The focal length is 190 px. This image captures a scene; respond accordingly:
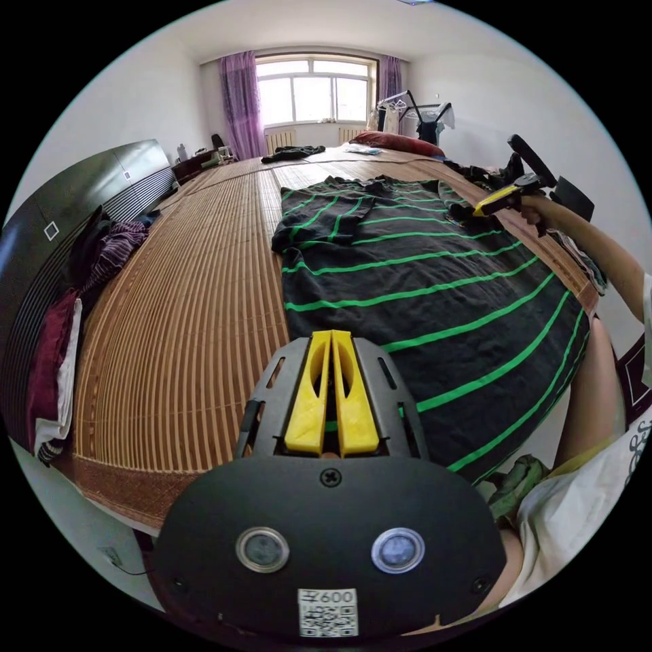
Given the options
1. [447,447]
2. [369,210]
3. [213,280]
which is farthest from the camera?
[369,210]

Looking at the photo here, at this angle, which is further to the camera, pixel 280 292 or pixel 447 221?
pixel 447 221

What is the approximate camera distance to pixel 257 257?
1.142 feet

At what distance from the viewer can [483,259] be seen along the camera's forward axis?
337 mm

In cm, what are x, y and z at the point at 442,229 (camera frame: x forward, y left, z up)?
(39.7, -29.0, 26.0)

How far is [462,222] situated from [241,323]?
659mm

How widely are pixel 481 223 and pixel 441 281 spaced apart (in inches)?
16.62

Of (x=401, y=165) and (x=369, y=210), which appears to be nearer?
(x=369, y=210)

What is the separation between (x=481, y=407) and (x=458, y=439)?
5.2 cm

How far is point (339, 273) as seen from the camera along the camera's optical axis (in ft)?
1.015

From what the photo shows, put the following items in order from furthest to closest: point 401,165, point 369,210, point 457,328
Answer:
point 401,165, point 369,210, point 457,328

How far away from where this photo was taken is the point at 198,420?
0.600 ft

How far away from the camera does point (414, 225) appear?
1.300 ft

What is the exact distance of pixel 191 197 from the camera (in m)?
0.742

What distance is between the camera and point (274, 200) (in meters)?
0.527

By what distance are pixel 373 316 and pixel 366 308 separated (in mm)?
16

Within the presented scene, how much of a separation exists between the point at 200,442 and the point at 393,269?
37.6 cm

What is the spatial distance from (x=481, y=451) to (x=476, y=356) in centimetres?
12.2

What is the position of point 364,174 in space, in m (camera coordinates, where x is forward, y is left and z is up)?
(0.680, -0.160, 0.703)

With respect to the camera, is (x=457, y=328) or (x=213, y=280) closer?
(x=457, y=328)

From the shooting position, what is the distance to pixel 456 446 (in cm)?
15.7

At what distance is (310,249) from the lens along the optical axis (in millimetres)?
341

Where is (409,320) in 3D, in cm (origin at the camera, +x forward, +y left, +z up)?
(25.1, -11.1, 1.6)
